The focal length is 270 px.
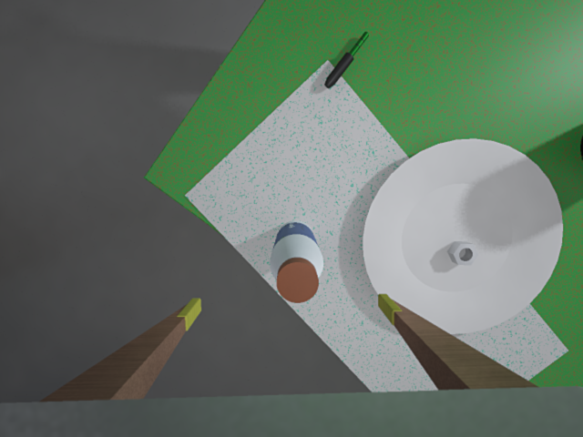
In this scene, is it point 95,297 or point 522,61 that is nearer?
point 522,61

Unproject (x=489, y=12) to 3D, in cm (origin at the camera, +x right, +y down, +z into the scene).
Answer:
(21.9, -22.8, 30.4)

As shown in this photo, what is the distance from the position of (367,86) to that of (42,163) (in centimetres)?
124.2

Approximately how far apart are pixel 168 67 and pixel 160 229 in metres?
0.590

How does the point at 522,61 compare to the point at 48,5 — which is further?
the point at 48,5

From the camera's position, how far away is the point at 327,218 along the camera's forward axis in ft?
1.096

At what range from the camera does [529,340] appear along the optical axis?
355 millimetres

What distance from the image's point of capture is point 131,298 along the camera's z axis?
1095mm

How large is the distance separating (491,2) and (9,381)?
1875 millimetres

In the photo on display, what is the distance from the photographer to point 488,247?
13.16 inches

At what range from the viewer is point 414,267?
33.8cm

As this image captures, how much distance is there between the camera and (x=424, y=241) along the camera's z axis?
1.095 feet

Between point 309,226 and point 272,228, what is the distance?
0.147 ft

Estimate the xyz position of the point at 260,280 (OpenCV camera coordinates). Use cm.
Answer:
(-12.1, 24.7, 108.4)

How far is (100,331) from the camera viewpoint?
1.114 meters

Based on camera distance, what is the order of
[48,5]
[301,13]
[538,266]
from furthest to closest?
[48,5] > [538,266] > [301,13]

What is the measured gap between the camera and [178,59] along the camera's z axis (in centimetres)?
97.4
